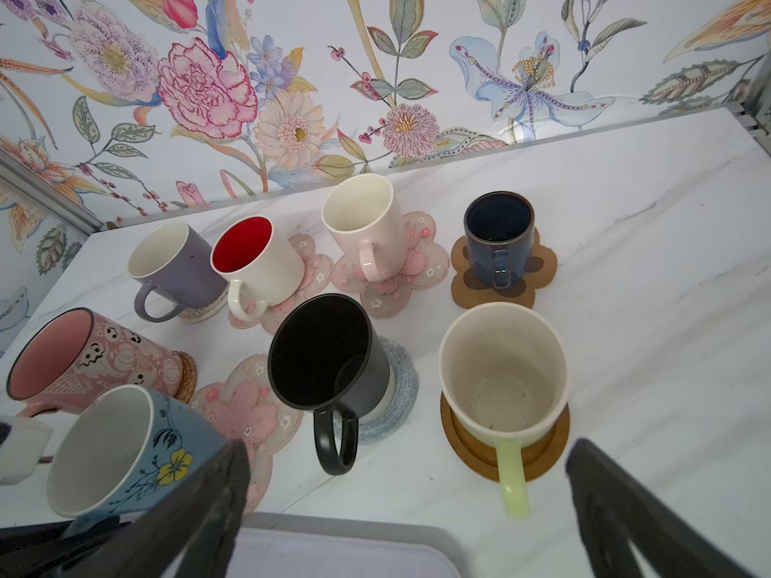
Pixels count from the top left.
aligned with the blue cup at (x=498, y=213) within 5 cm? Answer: nope
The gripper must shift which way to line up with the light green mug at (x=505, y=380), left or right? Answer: right
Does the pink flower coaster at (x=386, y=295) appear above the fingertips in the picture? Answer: yep
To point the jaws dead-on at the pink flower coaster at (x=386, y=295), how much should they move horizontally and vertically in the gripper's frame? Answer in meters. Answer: 0.018 left, 0.113 down
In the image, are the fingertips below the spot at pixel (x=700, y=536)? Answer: nope
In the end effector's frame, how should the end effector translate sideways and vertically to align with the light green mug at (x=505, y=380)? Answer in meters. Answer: 0.094 right, 0.125 down
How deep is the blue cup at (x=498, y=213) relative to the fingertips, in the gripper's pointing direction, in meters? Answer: 0.256
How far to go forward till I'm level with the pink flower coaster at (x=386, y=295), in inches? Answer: 11.0
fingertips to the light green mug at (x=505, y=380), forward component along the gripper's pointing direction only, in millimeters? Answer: 158
